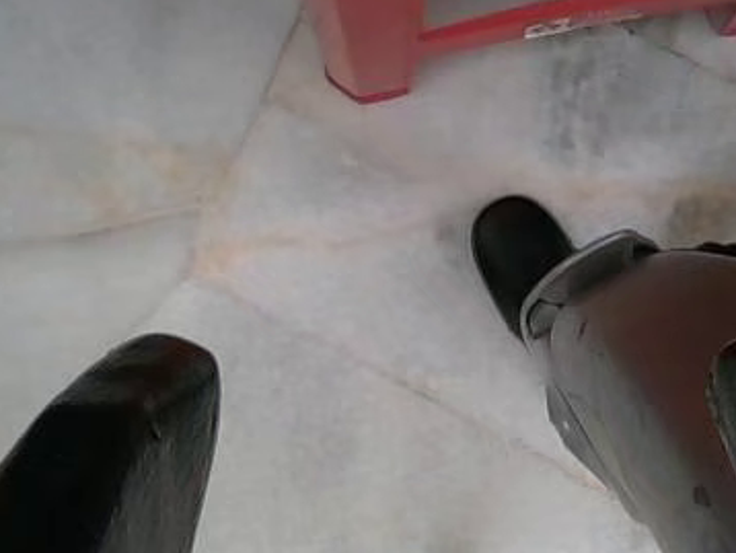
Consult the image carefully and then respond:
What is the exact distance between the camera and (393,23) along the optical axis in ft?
1.417

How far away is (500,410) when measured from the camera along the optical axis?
0.633 metres

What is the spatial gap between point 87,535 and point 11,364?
66.7 cm

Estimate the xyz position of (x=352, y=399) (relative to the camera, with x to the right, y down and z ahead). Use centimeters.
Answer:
(-1.1, 9.7, 64.5)

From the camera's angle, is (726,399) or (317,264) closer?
(726,399)

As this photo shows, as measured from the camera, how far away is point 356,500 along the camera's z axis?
651 millimetres

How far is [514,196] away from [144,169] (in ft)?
0.926

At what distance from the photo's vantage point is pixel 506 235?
0.602m

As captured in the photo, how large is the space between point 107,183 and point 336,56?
23.4cm

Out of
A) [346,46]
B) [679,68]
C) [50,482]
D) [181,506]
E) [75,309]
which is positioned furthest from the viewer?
[75,309]

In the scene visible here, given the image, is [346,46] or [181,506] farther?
[346,46]

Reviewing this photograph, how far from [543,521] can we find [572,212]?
0.790ft

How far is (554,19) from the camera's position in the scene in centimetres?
48.6

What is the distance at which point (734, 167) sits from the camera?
60.5 centimetres

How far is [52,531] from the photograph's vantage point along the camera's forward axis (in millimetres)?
62

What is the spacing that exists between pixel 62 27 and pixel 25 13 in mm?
30

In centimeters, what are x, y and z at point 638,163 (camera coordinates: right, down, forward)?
(20.2, -8.4, 61.2)

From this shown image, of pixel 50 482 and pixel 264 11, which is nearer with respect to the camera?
pixel 50 482

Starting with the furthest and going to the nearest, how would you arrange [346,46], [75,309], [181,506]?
[75,309] > [346,46] > [181,506]

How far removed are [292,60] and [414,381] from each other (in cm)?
25.9

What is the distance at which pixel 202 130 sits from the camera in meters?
0.639

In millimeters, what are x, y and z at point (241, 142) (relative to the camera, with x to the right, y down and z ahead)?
(-94, -100, 636)

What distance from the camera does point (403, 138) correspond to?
624mm
